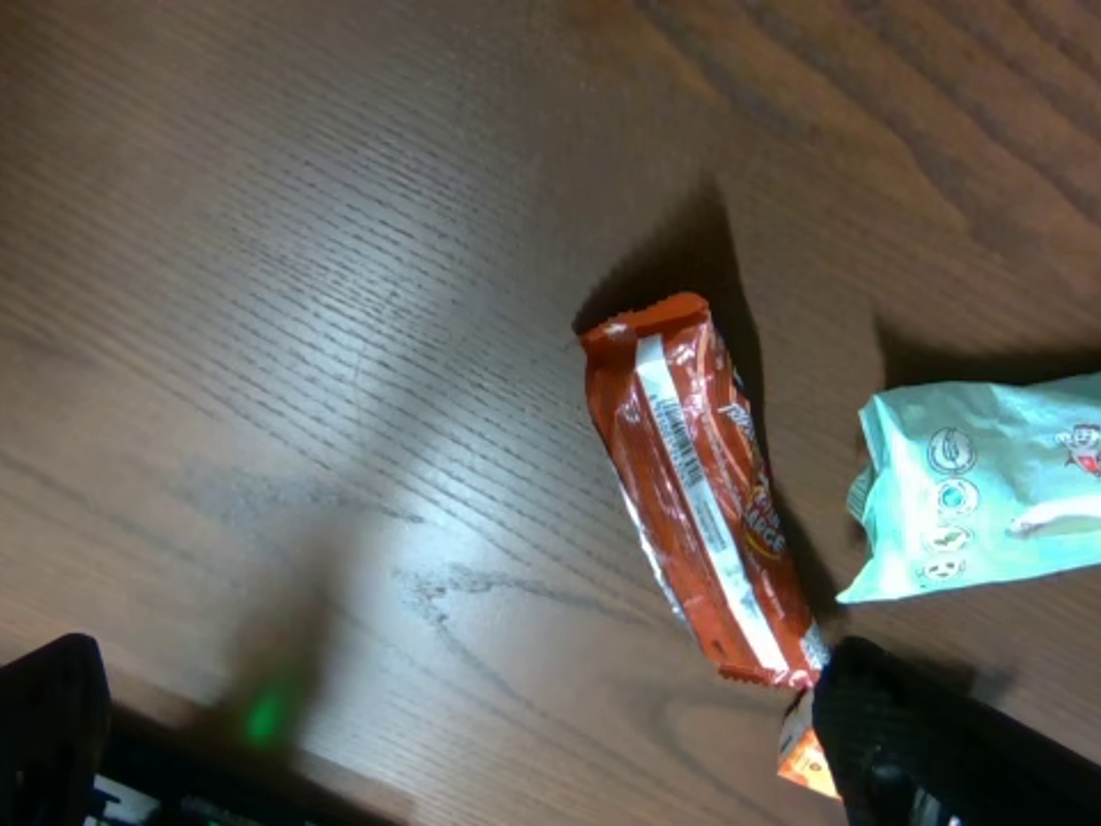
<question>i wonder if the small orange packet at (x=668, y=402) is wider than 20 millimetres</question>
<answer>yes</answer>
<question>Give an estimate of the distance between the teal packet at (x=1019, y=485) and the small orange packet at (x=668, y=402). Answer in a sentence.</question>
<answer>Going straight from the teal packet at (x=1019, y=485) to the small orange packet at (x=668, y=402) covers 102 millimetres.</answer>
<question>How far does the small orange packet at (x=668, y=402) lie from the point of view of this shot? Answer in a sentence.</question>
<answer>The distance from the camera to the small orange packet at (x=668, y=402) comes out to 234 millimetres.</answer>
